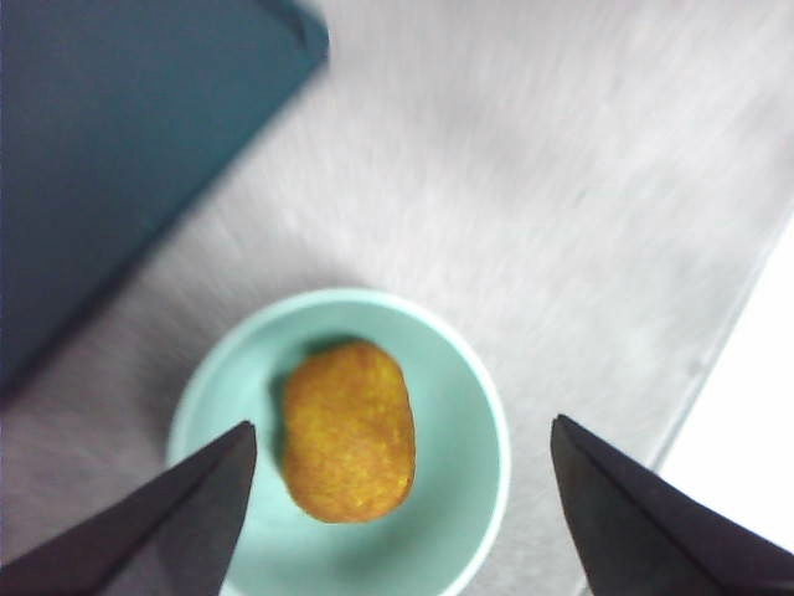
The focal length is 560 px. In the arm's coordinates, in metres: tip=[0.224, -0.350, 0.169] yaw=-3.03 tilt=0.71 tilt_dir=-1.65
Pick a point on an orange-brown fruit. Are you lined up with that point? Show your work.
Orange-brown fruit: pixel (349, 430)
Spot straight below the gripper: (369, 461)
Error right in the image ~ -0.008 m
Error up in the image ~ 0.011 m
Image right, in the arm's axes = (cos(yaw), sin(yaw)) = (cos(-3.03), sin(-3.03)) = (-0.994, -0.111)
Image up, in the arm's axes = (-sin(yaw), cos(yaw)) = (0.111, -0.994)
Move = error right * image right + error up * image up = -0.008 * (-0.994, -0.111) + 0.011 * (0.111, -0.994) = (0.009, -0.010) m
Goal = tip + move = (0.224, -0.350) + (0.009, -0.010) = (0.233, -0.360) m
Distance to move = sqrt(0.009**2 + (-0.010)**2) = 0.013 m
Lined up (within 0.02 m)? 0.013 < 0.02, so yes
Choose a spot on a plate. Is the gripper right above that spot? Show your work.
Plate: pixel (241, 388)
Spot straight below the gripper: (369, 461)
Error right in the image ~ -0.053 m
Error up in the image ~ 0.033 m
Image right, in the arm's axes = (cos(yaw), sin(yaw)) = (cos(-3.03), sin(-3.03)) = (-0.994, -0.111)
Image up, in the arm's axes = (-sin(yaw), cos(yaw)) = (0.111, -0.994)
Move = error right * image right + error up * image up = -0.053 * (-0.994, -0.111) + 0.033 * (0.111, -0.994) = (0.056, -0.027) m
Goal = tip + move = (0.224, -0.350) + (0.056, -0.027) = (0.280, -0.377) m
Distance to move = sqrt(0.056**2 + (-0.027)**2) = 0.062 m
Lined up (within 0.02 m)? 0.062 >= 0.02, so no
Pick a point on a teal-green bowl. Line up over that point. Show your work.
Teal-green bowl: pixel (465, 411)
Spot straight below the gripper: (369, 461)
Error right in the image ~ 0.042 m
Error up in the image ~ 0.021 m
Image right, in the arm's axes = (cos(yaw), sin(yaw)) = (cos(-3.03), sin(-3.03)) = (-0.994, -0.111)
Image up, in the arm's axes = (-sin(yaw), cos(yaw)) = (0.111, -0.994)
Move = error right * image right + error up * image up = 0.042 * (-0.994, -0.111) + 0.021 * (0.111, -0.994) = (-0.039, -0.026) m
Goal = tip + move = (0.224, -0.350) + (-0.039, -0.026) = (0.185, -0.376) m
Distance to move = sqrt((-0.039)**2 + (-0.026)**2) = 0.047 m
Lined up to begin with (within 0.02 m)? 0.047 >= 0.02, so no
